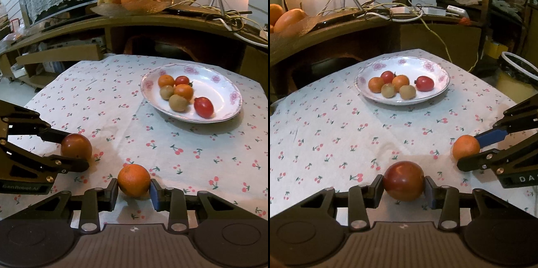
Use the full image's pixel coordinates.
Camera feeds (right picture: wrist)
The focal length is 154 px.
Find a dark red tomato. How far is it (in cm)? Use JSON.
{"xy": [403, 180], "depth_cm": 13.3}
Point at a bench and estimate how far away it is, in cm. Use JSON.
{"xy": [320, 132], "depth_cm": 23.3}
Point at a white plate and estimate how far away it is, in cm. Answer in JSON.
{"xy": [402, 62], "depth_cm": 33.0}
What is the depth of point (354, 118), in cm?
25.1
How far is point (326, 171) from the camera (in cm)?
18.9
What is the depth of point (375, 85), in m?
0.264
